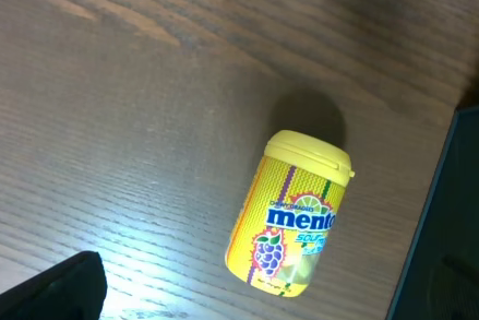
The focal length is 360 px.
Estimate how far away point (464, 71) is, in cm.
27.4
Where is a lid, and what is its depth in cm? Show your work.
Position in the image: (299, 150)
Edges: (271, 138), (352, 171)
Apparent size = √((352 − 271)² + (171 − 138)²) = 87 px
Physical size ≈ 5.2 cm
Distance = focal length × physical size / apparent size = 360 × 5.2 / 87 = 21.5 cm
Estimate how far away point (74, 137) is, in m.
0.246
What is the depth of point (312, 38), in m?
0.265
